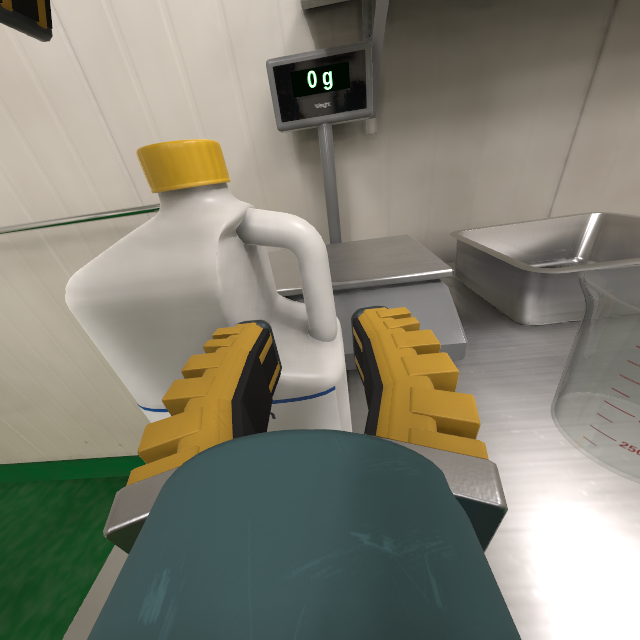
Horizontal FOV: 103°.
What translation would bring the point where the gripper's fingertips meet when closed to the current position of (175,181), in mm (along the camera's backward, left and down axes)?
(-21, 77, -92)

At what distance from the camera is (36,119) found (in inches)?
21.26

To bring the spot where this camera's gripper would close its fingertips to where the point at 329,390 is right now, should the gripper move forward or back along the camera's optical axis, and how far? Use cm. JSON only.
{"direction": "forward", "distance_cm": 6.2}

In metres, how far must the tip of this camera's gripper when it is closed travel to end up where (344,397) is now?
0.095

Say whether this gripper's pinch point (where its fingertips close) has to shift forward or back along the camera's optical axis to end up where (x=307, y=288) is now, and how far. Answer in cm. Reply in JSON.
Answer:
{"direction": "forward", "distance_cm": 6.9}

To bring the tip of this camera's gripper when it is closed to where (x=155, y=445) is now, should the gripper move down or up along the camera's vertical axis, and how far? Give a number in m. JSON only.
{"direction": "down", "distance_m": 0.017}

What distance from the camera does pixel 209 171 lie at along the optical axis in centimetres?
14.4

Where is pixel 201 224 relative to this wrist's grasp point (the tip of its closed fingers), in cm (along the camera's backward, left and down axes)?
(-2.2, 6.3, -6.9)

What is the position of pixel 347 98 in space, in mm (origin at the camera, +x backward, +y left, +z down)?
(-443, -49, -391)

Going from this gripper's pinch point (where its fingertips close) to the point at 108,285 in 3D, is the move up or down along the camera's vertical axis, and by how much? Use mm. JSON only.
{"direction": "up", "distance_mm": 35}

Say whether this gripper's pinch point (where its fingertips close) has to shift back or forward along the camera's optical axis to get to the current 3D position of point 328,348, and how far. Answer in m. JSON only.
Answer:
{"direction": "forward", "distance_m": 0.083}

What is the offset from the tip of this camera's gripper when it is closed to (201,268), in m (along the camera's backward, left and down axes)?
(-0.015, 0.060, -0.043)

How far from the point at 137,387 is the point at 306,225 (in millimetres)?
161

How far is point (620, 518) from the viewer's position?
7.31 inches

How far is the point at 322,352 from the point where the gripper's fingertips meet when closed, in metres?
0.078

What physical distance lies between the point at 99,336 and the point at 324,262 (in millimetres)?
148

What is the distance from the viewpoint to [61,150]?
0.568 meters

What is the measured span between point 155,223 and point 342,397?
16.8cm

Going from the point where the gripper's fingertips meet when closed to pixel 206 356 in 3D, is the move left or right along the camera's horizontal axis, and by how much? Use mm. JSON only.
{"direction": "left", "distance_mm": 41}

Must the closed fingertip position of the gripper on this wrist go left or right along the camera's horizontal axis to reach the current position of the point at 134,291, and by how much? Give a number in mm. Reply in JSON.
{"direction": "left", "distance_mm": 98}
